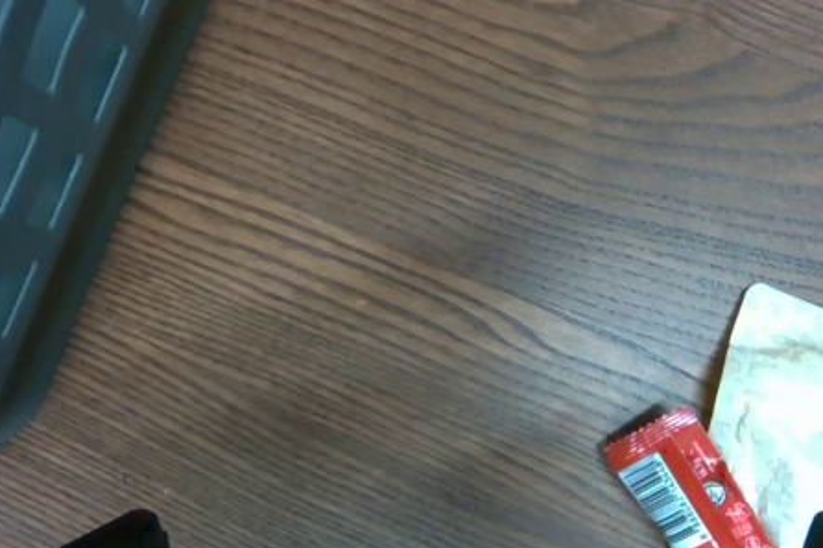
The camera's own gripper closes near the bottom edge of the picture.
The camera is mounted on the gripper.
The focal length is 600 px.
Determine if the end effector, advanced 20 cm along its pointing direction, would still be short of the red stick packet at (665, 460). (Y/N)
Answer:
N
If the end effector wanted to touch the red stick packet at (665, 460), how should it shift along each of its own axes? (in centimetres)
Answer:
6.5 cm to the right, then 5.7 cm down, then 9.5 cm forward
